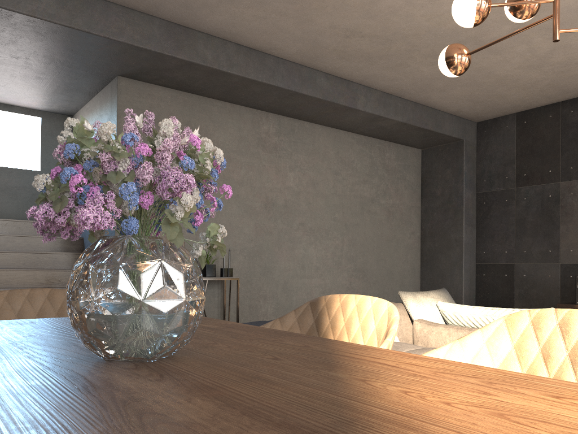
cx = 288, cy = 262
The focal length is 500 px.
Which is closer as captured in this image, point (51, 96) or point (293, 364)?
point (293, 364)

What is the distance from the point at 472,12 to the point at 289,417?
260 centimetres

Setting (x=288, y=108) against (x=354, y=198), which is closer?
(x=288, y=108)

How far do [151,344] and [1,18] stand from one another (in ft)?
13.3

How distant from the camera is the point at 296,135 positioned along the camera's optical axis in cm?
612

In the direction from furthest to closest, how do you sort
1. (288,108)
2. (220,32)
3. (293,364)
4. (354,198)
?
(354,198)
(288,108)
(220,32)
(293,364)

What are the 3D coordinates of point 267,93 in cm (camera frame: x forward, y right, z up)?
(525, -22, 178)

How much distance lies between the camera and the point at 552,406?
0.54 m

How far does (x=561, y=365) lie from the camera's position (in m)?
1.05

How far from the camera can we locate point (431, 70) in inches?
211

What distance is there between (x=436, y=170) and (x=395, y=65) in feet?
8.18

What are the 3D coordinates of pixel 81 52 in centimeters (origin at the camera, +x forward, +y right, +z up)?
(429, -178, 181)

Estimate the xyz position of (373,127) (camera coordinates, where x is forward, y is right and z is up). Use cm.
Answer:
(647, 110, 175)

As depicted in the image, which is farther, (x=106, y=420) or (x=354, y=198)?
(x=354, y=198)

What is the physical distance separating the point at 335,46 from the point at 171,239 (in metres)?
4.61

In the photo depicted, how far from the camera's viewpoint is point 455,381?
657mm

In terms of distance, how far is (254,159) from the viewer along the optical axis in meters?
5.75

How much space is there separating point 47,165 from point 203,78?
2.41 m

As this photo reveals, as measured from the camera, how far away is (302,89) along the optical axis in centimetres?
523

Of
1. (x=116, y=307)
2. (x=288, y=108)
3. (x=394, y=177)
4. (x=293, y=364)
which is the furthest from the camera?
(x=394, y=177)

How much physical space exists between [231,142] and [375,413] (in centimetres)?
533

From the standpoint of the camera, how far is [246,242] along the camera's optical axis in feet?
18.6

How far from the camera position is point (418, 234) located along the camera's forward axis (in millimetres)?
7546
